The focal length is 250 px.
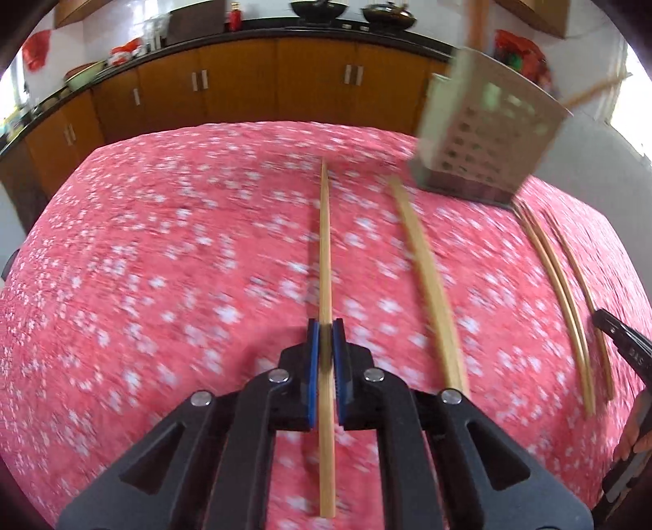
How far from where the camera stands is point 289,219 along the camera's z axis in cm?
17.6

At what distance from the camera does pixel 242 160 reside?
8.61 inches

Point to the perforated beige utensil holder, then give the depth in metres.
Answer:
[485,134], 0.160 metres

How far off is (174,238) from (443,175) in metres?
0.232

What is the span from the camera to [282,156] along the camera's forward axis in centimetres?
22.7

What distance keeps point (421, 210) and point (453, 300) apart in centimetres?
8.7

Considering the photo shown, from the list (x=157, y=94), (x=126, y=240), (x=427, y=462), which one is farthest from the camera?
(x=157, y=94)

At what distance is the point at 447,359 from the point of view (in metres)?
0.120

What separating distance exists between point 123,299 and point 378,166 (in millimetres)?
246

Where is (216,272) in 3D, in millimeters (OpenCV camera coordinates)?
(-67, 4, 144)

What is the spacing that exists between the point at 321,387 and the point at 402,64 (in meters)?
1.354

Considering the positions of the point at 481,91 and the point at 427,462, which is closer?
the point at 427,462

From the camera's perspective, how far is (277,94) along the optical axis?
100.6 centimetres

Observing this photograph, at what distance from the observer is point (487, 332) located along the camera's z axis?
135 millimetres

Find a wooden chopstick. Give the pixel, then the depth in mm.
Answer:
(324, 244), 161 mm

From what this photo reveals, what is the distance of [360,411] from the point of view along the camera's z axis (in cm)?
6.6

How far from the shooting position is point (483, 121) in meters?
0.149

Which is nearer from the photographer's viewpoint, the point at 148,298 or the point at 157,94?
the point at 148,298

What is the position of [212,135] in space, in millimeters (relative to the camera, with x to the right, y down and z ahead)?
(-135, -157, 250)
